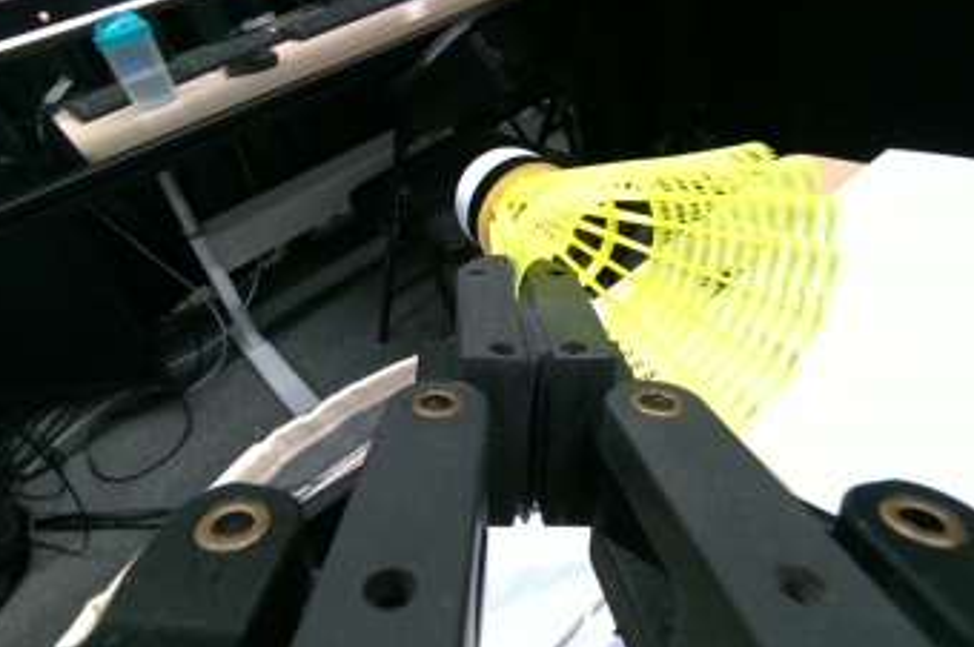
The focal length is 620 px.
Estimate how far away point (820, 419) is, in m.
0.38
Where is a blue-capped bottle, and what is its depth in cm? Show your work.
Pixel: (136, 61)
Edge pixels: (116, 72), (159, 50)
Span in pixels = √((159 − 116)² + (72 − 50)²) = 48 px
Physical span ≈ 8.4 cm
Depth = focal length × physical span ÷ span in pixels = 620 × 8.4 ÷ 48 = 108.5 cm
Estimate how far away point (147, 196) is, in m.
1.66
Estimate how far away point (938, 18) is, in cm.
104.6
